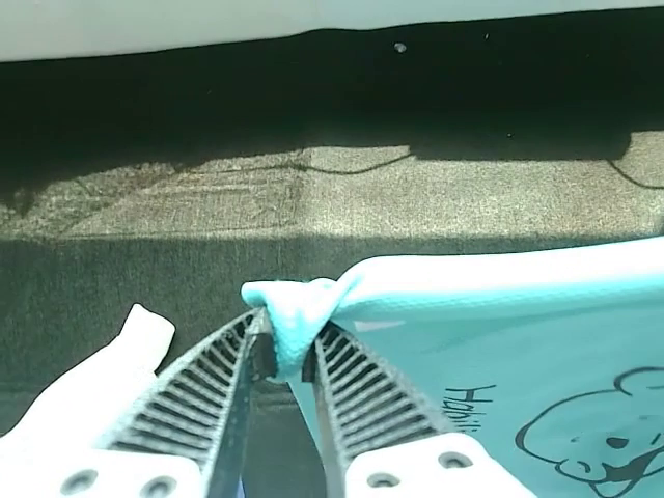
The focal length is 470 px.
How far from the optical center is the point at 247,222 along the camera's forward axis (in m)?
0.358

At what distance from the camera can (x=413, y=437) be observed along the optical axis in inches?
3.26

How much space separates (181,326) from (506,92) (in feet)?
0.964

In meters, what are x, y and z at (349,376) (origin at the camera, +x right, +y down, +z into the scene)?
(0.006, 0.029, 0.101)

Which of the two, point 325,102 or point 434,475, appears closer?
point 434,475

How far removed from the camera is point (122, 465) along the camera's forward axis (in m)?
0.071

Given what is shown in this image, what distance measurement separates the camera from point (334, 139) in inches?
14.42

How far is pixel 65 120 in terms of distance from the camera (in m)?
0.422

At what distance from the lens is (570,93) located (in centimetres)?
34.1

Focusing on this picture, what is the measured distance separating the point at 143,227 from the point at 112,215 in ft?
0.104

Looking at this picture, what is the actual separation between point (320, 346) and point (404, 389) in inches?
1.06

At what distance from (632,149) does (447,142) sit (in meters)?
0.121

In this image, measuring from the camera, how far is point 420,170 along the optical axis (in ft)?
1.129

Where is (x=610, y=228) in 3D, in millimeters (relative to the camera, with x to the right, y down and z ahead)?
(186, -8, 303)

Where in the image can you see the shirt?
(498, 343)

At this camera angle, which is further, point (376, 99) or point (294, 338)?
point (376, 99)

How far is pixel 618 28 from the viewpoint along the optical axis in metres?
0.347
